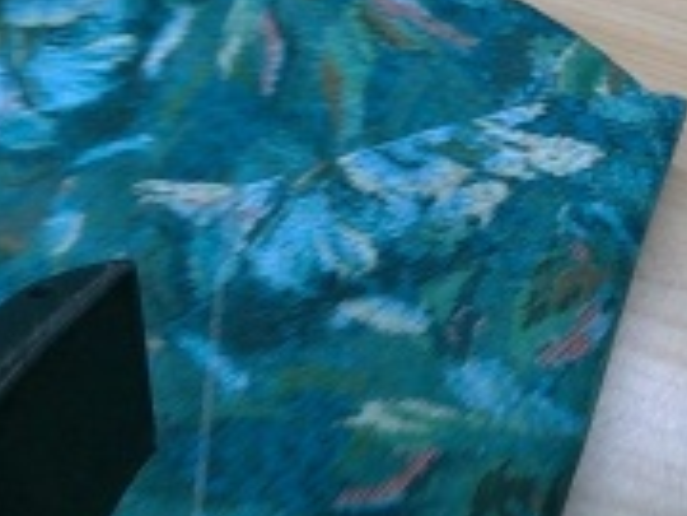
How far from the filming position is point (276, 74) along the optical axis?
0.17 m

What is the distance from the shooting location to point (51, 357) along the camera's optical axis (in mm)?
78

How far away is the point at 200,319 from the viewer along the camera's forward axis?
0.15 metres

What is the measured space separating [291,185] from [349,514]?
6.4 cm

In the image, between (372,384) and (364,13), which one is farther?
(364,13)

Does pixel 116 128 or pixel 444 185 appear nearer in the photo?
pixel 444 185

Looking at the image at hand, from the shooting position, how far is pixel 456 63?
0.500 ft

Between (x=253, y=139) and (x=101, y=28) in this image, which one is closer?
(x=253, y=139)

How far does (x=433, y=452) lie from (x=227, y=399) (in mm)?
38

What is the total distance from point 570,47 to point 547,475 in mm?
78

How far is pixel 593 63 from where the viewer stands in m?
0.15

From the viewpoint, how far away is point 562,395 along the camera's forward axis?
119 mm

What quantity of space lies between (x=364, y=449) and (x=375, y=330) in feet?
0.07

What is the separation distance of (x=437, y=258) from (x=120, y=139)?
0.249 feet

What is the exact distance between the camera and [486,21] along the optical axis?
15.4 cm

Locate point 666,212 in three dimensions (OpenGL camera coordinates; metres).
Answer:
(0.060, 0.009, -0.149)

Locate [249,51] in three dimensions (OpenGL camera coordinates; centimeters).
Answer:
(-1.9, 4.2, -17.2)

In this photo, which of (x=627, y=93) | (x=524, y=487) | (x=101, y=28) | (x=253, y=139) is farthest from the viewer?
(x=101, y=28)

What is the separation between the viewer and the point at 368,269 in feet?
0.47

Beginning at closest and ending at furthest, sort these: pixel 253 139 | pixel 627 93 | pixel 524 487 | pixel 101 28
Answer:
pixel 524 487
pixel 627 93
pixel 253 139
pixel 101 28

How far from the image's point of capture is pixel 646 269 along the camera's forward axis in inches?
5.67

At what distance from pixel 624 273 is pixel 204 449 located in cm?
7.2

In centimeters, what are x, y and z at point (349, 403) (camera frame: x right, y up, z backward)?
(0.1, -2.3, -13.2)
